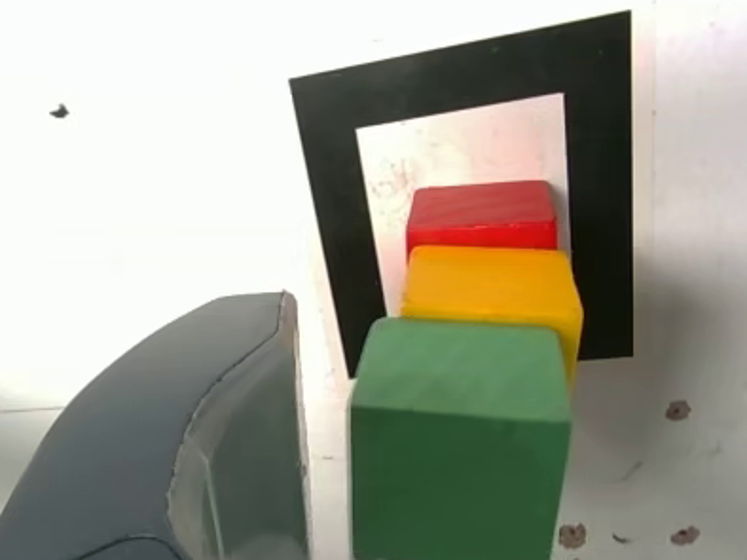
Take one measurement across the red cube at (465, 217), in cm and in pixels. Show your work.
Real span ~ 3.9 cm
Endpoints: (409, 220), (556, 214)
Apparent span = sqrt((556 - 409)**2 + (220 - 214)**2) = 147 px
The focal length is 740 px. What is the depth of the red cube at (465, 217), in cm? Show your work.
Depth = focal length * real span / apparent span = 740 * 3.9 / 147 = 19.6 cm
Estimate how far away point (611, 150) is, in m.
0.22
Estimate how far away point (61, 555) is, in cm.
7.4
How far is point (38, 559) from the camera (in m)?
0.07
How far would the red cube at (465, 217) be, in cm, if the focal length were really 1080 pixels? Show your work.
Depth = focal length * real span / apparent span = 1080 * 3.9 / 147 = 28.7 cm
